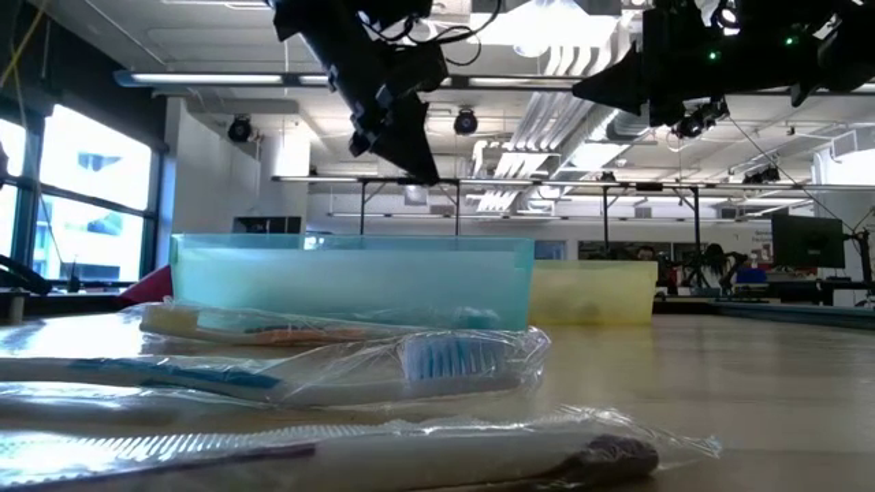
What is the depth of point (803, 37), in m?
0.40
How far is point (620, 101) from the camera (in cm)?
48.0
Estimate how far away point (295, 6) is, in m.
0.41
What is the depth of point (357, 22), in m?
0.43
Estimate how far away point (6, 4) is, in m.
0.40
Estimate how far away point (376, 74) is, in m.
0.42
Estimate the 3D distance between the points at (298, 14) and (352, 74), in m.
0.07
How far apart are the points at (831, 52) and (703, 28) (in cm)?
10.8
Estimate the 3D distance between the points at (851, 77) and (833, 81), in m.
0.01
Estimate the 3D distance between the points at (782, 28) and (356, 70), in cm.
39.2
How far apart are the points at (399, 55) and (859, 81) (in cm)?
42.6
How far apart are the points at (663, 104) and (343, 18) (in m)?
0.37
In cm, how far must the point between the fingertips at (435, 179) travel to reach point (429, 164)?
1.8
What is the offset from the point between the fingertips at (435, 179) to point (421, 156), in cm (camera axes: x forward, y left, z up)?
-1.6, 1.4, 2.1
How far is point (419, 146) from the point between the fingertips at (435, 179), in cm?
3.9
